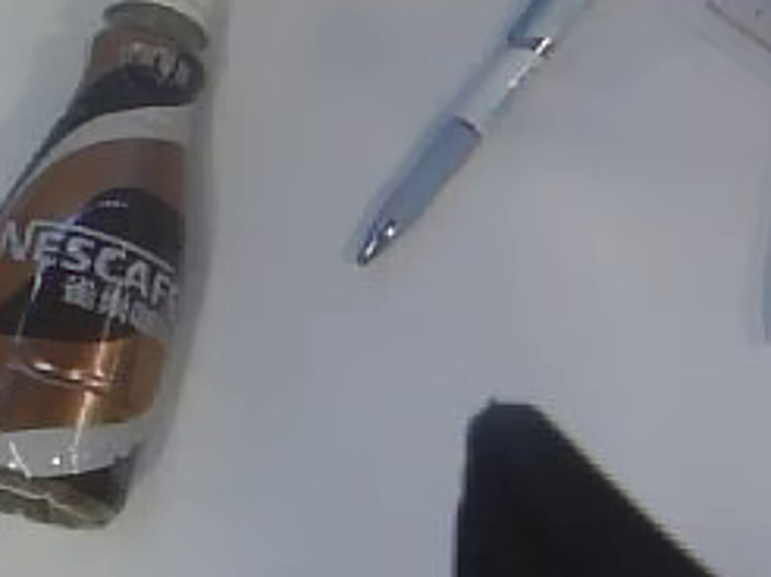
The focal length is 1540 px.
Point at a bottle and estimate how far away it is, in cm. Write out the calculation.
Pixel: (76, 296)
Opposite edges: (2, 207), (183, 267)
Apparent size = sqrt((183 - 2)^2 + (267 - 207)^2) = 191 px
Real size ≈ 5.3 cm
Distance from the camera = focal length * real size / apparent size = 1540 * 5.3 / 191 = 42.7 cm
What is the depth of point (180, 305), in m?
0.46
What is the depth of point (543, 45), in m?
0.49
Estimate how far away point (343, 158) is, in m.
0.48
